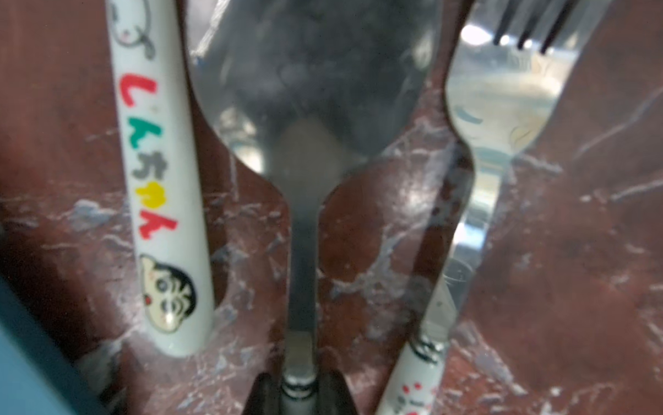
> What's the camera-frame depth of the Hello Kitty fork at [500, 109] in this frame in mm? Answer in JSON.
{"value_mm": 77}
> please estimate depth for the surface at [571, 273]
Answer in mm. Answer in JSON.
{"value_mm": 98}
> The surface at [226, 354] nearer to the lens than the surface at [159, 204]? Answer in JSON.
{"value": false}
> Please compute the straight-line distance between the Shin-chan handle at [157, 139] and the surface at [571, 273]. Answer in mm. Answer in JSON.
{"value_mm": 100}
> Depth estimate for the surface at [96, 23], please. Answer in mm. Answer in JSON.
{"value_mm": 67}
